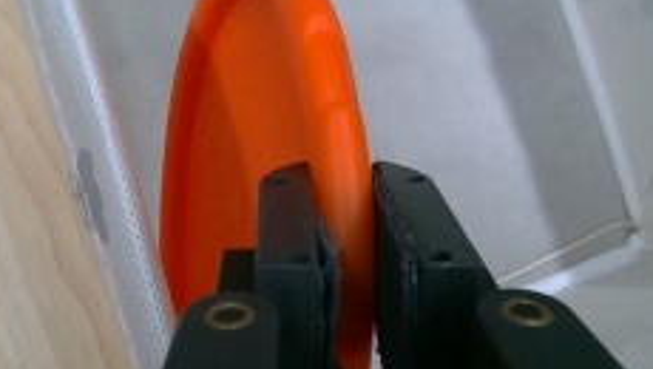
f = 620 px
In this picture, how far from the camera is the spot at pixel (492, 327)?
6.9 centimetres.

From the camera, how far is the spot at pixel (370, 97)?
32.4 centimetres.

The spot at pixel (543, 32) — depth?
35.2 centimetres.

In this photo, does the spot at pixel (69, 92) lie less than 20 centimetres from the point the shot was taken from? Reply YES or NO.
YES.

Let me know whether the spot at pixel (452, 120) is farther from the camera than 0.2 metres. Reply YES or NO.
YES.

